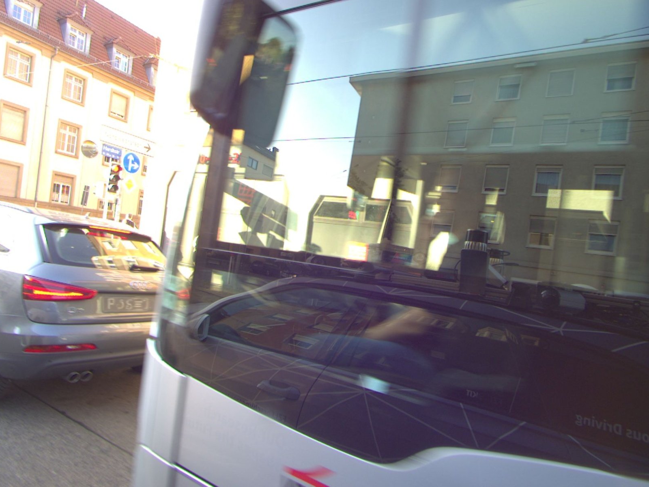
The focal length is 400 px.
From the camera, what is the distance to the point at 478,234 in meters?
1.26

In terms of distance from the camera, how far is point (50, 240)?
317 centimetres

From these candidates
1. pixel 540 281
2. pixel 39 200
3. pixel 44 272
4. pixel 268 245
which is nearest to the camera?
pixel 540 281

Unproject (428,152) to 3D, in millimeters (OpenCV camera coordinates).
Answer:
(292, -248, 1160)

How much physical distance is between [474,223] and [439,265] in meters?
0.43

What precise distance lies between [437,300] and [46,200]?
29.8 m

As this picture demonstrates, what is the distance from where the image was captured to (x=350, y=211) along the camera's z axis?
4.06 ft

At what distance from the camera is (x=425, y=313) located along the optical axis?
347cm

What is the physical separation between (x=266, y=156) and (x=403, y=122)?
535 millimetres

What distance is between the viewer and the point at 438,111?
1162mm

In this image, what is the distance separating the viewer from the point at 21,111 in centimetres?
2415

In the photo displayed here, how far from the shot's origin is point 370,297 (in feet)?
7.34

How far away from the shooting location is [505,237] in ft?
3.78

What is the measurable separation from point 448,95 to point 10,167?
30463mm

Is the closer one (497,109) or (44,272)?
(497,109)

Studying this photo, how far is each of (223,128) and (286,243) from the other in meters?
0.45

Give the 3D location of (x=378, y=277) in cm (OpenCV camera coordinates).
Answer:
(30, 18, 222)

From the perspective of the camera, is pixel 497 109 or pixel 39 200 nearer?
pixel 497 109

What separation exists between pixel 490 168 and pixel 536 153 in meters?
0.13

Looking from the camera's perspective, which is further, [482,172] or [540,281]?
[482,172]

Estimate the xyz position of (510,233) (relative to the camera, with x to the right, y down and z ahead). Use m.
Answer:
(0.52, -0.03, 1.15)

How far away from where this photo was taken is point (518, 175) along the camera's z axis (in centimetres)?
110

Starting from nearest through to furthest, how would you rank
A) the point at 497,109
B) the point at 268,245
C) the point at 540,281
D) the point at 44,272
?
the point at 540,281
the point at 497,109
the point at 268,245
the point at 44,272
